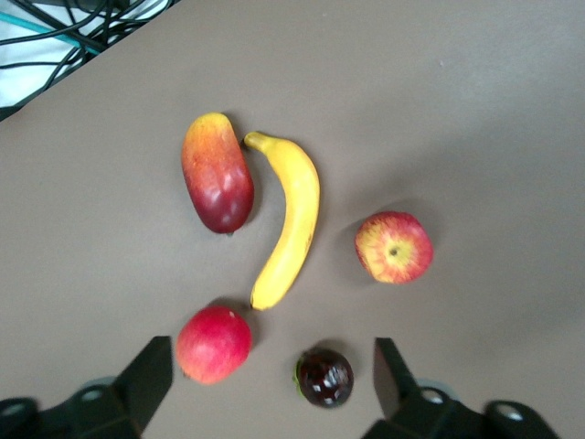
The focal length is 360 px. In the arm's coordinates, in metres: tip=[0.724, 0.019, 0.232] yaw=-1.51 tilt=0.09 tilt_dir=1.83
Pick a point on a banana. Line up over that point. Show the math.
Banana: at (293, 166)
Spot straight below the gripper: (303, 262)
Gap right in the picture ≈ -0.007 m
Gap up in the picture ≈ 0.098 m
Picture right, in the arm's axes = (cos(yaw), sin(yaw)) = (cos(-1.51), sin(-1.51)) = (0.061, -0.998)
Picture up, in the arm's axes = (-sin(yaw), cos(yaw)) = (0.998, 0.061)
Move = gap right × picture right + gap up × picture up = -0.007 × (0.061, -0.998) + 0.098 × (0.998, 0.061) = (0.097, 0.013) m
Goal = tip + move = (0.724, 0.019) + (0.097, 0.013) = (0.821, 0.032) m
Distance to move = √(0.097² + 0.013²) = 0.098 m
Lined up before moving (within 0.02 m)? 0.098 ≥ 0.02, so no
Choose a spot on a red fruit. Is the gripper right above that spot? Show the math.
Red fruit: at (214, 342)
Spot straight below the gripper: (303, 262)
Gap right in the picture ≈ -0.090 m
Gap up in the picture ≈ -0.076 m
Picture right, in the arm's axes = (cos(yaw), sin(yaw)) = (cos(-1.51), sin(-1.51)) = (0.061, -0.998)
Picture up, in the arm's axes = (-sin(yaw), cos(yaw)) = (0.998, 0.061)
Move = gap right × picture right + gap up × picture up = -0.090 × (0.061, -0.998) + (-0.076) × (0.998, 0.061) = (-0.081, 0.085) m
Goal = tip + move = (0.724, 0.019) + (-0.081, 0.085) = (0.643, 0.104) m
Distance to move = √((-0.081)² + 0.085²) = 0.117 m
Lined up (within 0.02 m)? 0.117 ≥ 0.02, so no
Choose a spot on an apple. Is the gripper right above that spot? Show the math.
Apple: at (393, 242)
Spot straight below the gripper: (303, 262)
Gap right in the picture ≈ 0.085 m
Gap up in the picture ≈ 0.025 m
Picture right, in the arm's axes = (cos(yaw), sin(yaw)) = (cos(-1.51), sin(-1.51)) = (0.061, -0.998)
Picture up, in the arm's axes = (-sin(yaw), cos(yaw)) = (0.998, 0.061)
Move = gap right × picture right + gap up × picture up = 0.085 × (0.061, -0.998) + 0.025 × (0.998, 0.061) = (0.030, -0.083) m
Goal = tip + move = (0.724, 0.019) + (0.030, -0.083) = (0.754, -0.064) m
Distance to move = √(0.030² + (-0.083)²) = 0.088 m
Lined up (within 0.02 m)? 0.088 ≥ 0.02, so no
